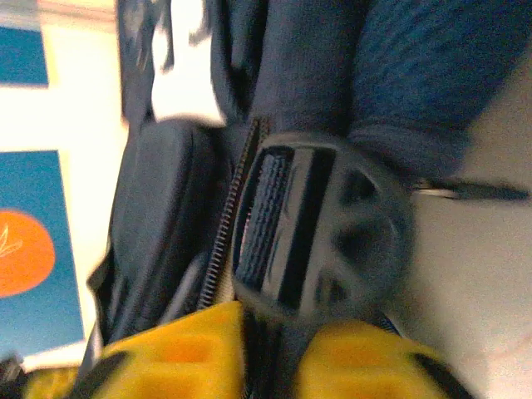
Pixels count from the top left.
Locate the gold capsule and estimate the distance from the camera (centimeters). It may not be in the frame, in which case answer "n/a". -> n/a
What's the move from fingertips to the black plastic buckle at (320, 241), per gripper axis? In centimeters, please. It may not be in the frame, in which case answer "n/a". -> 1.2 right; 3.0 up; 0.5 back
